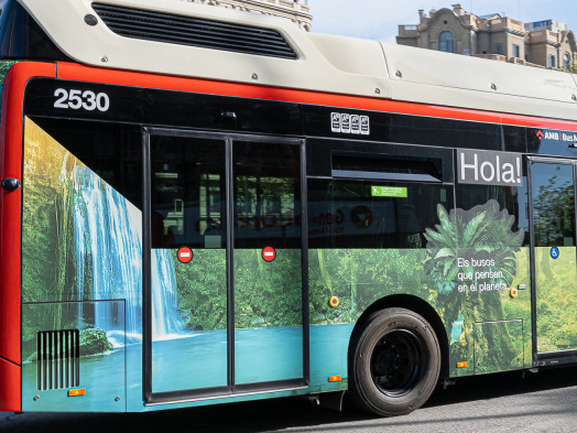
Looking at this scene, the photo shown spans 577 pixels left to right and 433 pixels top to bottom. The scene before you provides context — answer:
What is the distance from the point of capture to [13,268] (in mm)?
6326

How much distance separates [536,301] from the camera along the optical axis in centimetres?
878

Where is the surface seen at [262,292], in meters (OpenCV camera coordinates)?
(-0.19, 0.58, 7.20)

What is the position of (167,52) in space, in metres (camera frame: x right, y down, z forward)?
(-0.89, -1.23, 7.00)

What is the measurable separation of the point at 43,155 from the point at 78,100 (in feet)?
1.49

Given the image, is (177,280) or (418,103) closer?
(177,280)

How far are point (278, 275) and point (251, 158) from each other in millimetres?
943

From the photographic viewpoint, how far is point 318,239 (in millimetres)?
7510

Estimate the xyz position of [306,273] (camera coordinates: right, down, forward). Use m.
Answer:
(0.15, 0.45, 7.40)

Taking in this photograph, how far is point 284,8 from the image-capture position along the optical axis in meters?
77.6

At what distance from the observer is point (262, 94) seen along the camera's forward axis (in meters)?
7.38

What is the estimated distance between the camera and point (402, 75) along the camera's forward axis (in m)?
8.23

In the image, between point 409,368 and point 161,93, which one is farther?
point 409,368

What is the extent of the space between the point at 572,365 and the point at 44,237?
6.38 m

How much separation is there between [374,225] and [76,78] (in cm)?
274

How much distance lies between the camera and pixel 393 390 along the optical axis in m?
8.13

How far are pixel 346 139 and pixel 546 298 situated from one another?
275 centimetres

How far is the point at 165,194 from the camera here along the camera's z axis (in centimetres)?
684

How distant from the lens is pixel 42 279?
6.40 m

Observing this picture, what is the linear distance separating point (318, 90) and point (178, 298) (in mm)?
2098

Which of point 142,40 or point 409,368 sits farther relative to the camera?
point 409,368
